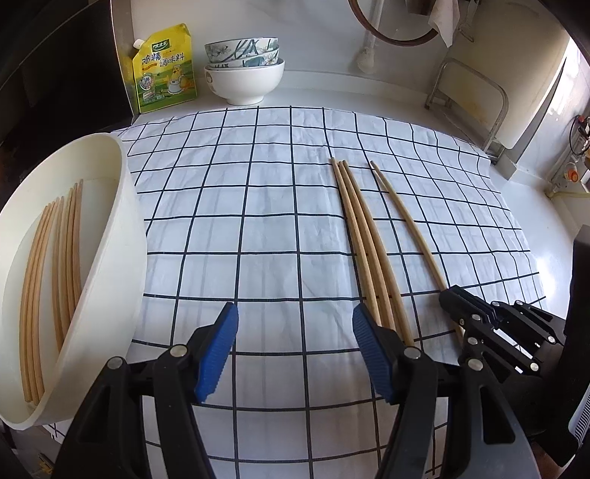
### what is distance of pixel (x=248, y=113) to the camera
11.4 inches

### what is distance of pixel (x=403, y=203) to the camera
9.0 inches

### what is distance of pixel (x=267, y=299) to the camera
6.3 inches

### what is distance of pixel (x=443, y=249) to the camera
7.9 inches

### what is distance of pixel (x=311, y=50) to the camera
13.6 inches

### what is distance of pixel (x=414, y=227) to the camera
8.2 inches

